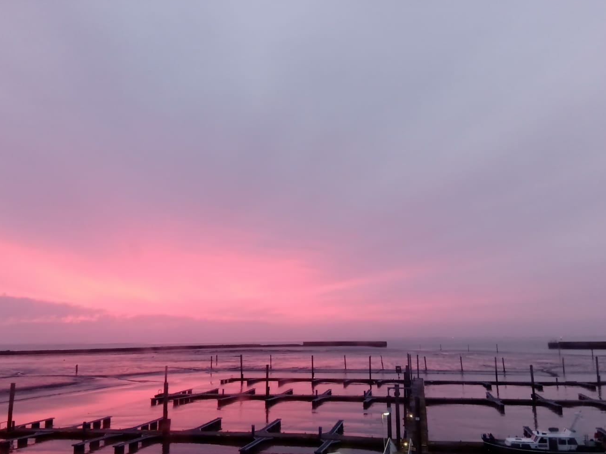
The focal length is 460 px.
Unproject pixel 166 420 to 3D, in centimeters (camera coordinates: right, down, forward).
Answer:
(-781, 1113, 2550)

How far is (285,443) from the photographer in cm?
2453

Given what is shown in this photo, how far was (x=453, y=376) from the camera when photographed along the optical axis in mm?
63668

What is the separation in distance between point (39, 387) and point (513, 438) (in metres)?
53.2

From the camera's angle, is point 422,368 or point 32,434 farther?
point 422,368

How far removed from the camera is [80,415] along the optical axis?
33.9 m

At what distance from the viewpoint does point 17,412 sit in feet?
118

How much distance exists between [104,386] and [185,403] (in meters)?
20.3

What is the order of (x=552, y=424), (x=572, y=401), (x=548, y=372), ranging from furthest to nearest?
1. (x=548, y=372)
2. (x=572, y=401)
3. (x=552, y=424)

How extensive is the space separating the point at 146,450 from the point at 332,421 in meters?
13.4

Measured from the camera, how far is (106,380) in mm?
62010

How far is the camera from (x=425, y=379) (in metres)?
56.3

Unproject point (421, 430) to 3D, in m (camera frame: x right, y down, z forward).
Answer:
(5.25, 9.18, 20.42)

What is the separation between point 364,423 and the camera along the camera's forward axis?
31118 millimetres

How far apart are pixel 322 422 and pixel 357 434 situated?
4720 millimetres

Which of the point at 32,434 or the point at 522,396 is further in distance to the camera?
the point at 522,396

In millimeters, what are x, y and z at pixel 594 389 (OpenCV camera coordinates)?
(30042, 16988, 48166)

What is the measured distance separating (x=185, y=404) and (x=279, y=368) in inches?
1593

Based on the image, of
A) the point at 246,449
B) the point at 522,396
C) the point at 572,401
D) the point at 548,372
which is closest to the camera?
the point at 246,449

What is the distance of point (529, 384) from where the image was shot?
48535 millimetres

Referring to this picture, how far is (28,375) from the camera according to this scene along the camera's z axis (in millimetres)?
69798

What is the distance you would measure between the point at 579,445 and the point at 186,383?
44501mm

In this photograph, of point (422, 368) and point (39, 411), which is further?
point (422, 368)
